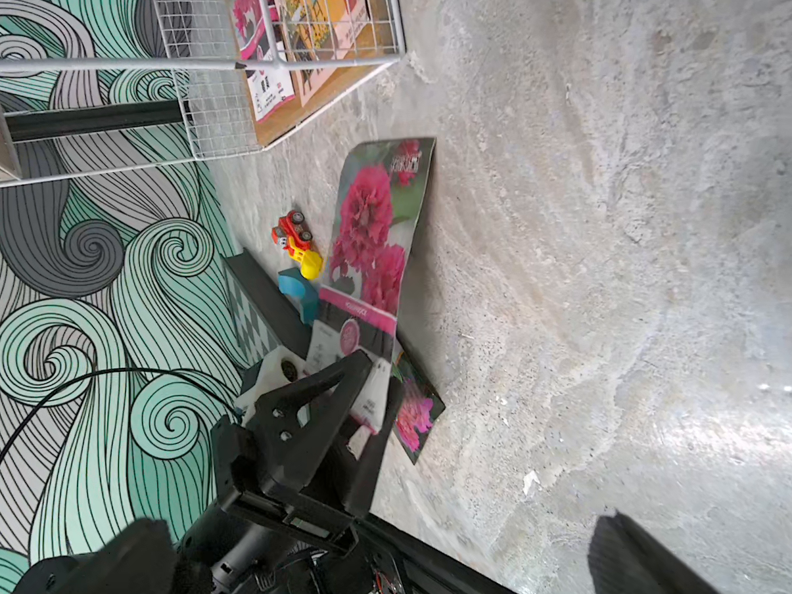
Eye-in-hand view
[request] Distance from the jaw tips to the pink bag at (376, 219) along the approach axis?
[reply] Approximately 23.4 centimeters.
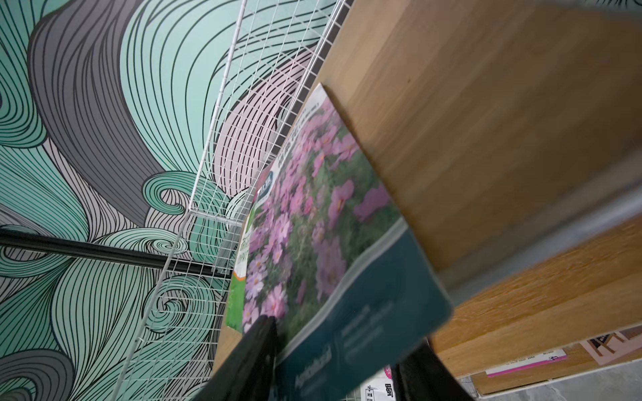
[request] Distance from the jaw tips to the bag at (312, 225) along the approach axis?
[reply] Approximately 2.6 centimeters.
